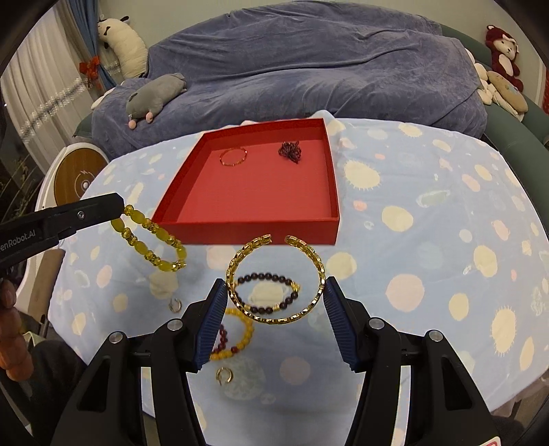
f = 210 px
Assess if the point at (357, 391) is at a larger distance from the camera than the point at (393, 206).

no

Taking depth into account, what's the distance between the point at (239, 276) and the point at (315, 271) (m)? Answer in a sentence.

The 3D distance between the point at (239, 276) and the point at (315, 271) comes to 0.088 meters.

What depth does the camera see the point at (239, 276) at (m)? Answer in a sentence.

In this image, the depth of the point at (239, 276) is roughly 0.244 meters.

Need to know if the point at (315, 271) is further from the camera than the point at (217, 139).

no

